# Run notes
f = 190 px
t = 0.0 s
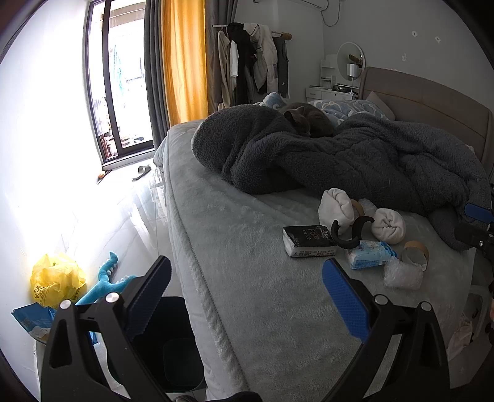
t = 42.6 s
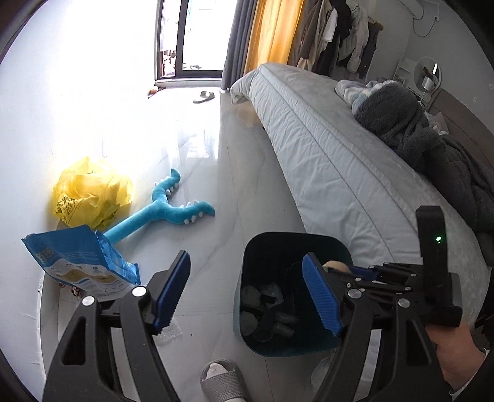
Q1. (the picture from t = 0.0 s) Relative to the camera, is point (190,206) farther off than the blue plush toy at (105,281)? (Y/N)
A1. N.

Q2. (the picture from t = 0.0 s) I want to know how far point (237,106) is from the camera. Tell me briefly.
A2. Roughly 0.402 m.

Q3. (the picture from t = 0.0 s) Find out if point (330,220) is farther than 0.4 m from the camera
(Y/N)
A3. N.

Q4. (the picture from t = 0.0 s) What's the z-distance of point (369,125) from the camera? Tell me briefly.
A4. Its depth is about 0.439 m.

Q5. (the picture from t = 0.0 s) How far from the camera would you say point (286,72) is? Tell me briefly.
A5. It's 1.615 m away.

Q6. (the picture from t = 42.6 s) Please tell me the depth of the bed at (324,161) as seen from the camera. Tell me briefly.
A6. Roughly 0.399 m.

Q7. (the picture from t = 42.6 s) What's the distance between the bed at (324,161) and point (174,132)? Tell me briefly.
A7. Roughly 0.918 m.

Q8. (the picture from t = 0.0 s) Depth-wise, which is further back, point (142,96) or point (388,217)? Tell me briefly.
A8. My answer is point (142,96).

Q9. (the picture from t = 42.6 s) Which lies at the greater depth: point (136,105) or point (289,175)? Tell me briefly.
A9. That would be point (136,105).

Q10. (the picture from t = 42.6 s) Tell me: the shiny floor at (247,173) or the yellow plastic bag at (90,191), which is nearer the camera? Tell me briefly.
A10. Going with the yellow plastic bag.

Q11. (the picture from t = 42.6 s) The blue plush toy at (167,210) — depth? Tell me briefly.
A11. It's 0.615 m away.

